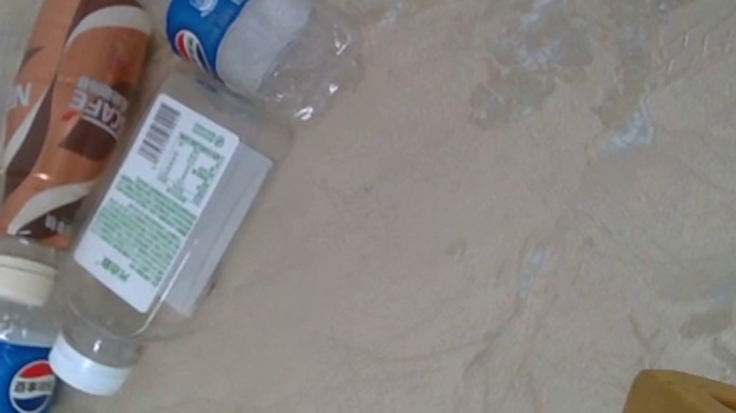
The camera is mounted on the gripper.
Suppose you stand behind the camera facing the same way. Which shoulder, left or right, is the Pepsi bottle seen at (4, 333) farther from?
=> Right
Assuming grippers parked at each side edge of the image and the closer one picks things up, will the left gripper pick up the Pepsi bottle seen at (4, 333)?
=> Yes
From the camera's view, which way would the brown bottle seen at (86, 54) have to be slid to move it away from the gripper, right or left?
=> Left
